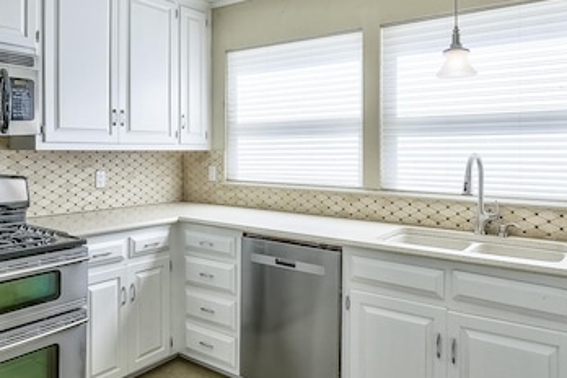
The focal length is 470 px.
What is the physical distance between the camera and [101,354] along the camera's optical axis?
254cm

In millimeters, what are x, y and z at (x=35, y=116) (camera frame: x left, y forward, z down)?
(1297, 2378, -381)

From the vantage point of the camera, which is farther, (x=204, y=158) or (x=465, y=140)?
(x=204, y=158)

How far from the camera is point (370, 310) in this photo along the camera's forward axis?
224cm

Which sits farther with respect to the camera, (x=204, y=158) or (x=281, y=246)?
(x=204, y=158)

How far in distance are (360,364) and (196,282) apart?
1.10 meters

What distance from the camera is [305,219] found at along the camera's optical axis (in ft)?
9.68

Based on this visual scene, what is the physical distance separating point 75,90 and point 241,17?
4.43ft

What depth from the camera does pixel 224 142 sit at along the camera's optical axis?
3.54 m

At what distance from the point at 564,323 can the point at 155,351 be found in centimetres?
212

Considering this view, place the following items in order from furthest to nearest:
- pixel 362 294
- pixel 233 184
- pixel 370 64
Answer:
pixel 233 184 > pixel 370 64 > pixel 362 294

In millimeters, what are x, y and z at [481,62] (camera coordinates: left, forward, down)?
(-1039, 2498, -673)

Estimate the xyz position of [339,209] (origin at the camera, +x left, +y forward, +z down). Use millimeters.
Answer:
(-346, 3005, 118)

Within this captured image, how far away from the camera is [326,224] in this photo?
9.01 ft

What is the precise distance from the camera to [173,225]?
115 inches

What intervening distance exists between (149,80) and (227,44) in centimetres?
72

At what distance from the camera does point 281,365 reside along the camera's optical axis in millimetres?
2578

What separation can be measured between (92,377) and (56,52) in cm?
175

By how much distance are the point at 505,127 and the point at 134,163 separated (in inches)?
93.9

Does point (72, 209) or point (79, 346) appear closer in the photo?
point (79, 346)

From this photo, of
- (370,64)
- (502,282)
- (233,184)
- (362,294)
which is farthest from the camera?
(233,184)

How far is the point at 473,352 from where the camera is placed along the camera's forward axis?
200 cm

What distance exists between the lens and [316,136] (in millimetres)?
3118
